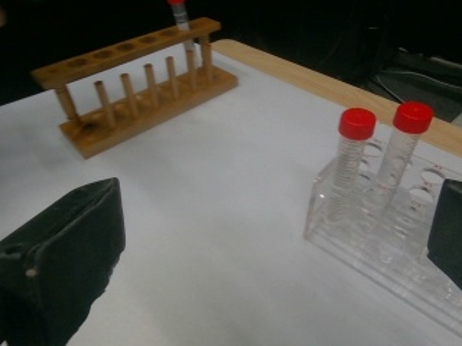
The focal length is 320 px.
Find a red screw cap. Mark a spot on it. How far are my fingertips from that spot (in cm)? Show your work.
Where the fingertips would meet: pixel (268, 190), depth ≈ 11.2 cm
Red screw cap: pixel (413, 118), depth ≈ 18.6 cm
Ahead = object depth − fingertip depth = 18.6 − 11.2 = 7.4 cm
Right of the fingertips ≈ 9.3 cm
Down from the fingertips ≈ -3.8 cm
Straight-line distance = √(ahead² + right² + down²) = √(7.4² + 9.3² + (-3.8)²) = 12.5 cm
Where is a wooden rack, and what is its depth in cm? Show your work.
Position in the image: (96, 130)
Edge pixels: (65, 112), (212, 65)
Size in pixels = √((212 − 65)² + (112 − 65)²) = 154 px
Physical size ≈ 19.5 cm
Distance = focal length × physical size / size in pixels = 320 × 19.5 / 154 = 40.5 cm
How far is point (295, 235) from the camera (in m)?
0.278
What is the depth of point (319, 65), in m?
1.531
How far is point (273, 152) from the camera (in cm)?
36.1
